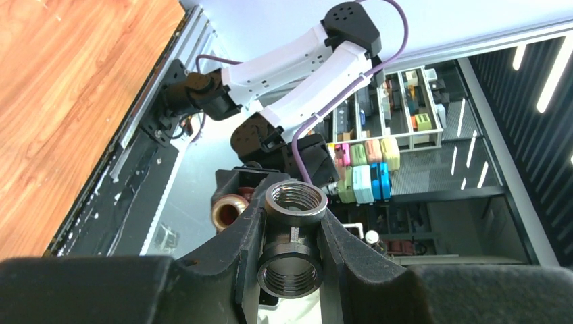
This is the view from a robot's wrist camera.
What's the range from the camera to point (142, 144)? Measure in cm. 51.2cm
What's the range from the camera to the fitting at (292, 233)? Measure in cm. 11.3cm
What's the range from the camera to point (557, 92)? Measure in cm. 293.2cm
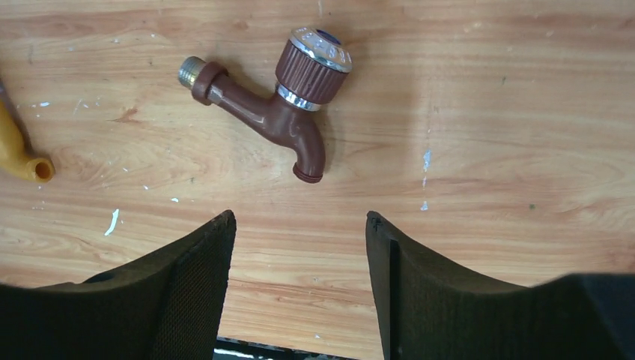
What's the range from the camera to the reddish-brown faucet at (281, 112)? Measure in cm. 18.6cm
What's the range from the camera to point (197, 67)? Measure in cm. 19.6cm
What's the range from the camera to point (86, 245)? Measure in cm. 29.4cm
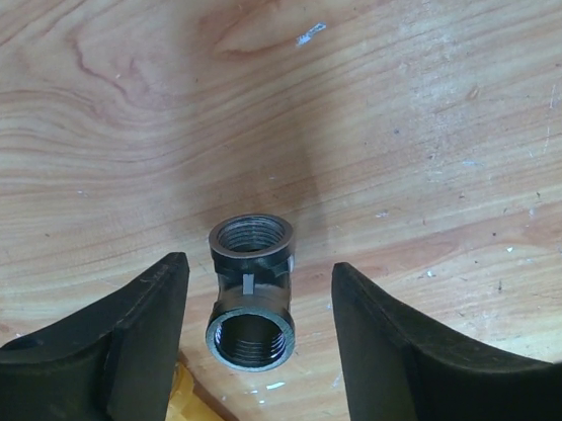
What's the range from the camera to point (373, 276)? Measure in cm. 17.0cm
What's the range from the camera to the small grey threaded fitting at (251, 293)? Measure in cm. 12.5cm
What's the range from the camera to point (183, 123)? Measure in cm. 14.2cm
